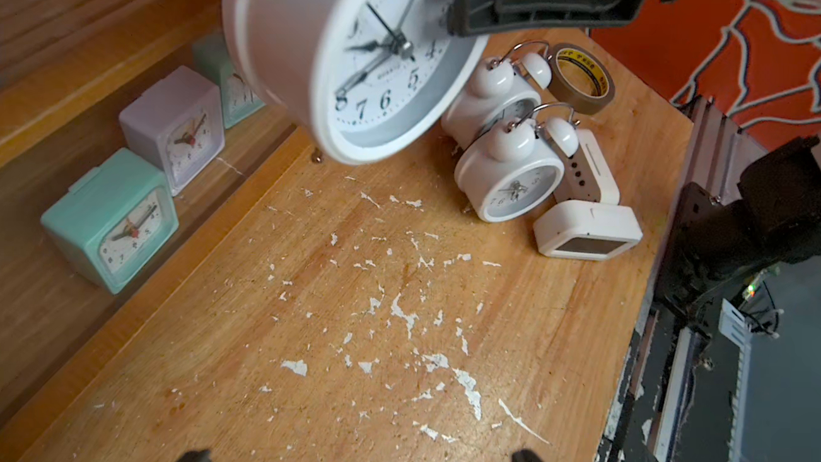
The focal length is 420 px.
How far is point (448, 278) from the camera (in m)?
0.371
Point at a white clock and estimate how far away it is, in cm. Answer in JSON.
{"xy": [369, 84], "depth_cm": 15.0}
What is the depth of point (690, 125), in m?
0.611
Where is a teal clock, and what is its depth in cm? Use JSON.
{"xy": [113, 221], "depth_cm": 22.8}
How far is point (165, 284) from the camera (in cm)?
27.5
